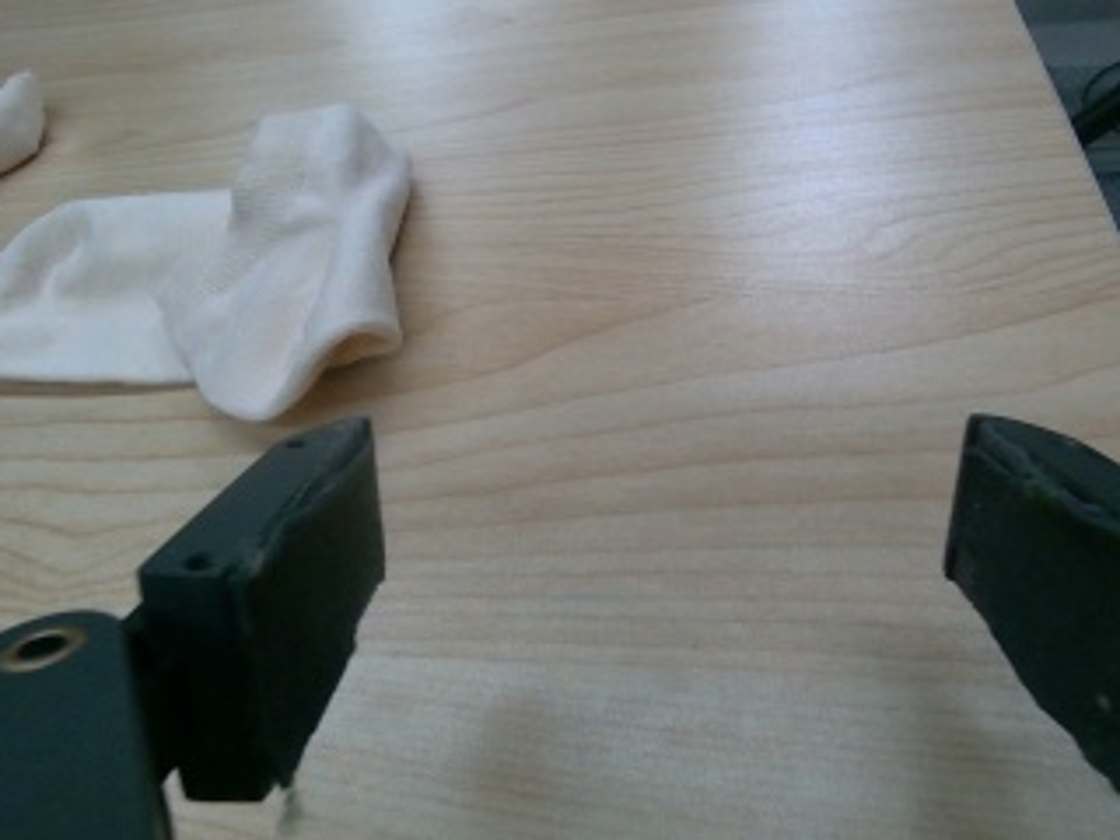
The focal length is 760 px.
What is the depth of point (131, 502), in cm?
15.8
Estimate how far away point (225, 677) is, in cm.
6.5
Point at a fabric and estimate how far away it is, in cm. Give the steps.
Position in the image: (215, 288)
Edges: (18, 377), (402, 209)
Apparent size = √((402 - 18)² + (377 - 209)²) = 419 px
Actual size ≈ 10.6 cm
Depth = focal length · actual size / apparent size = 760 · 10.6 / 419 = 19.2 cm
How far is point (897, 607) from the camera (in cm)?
12.0
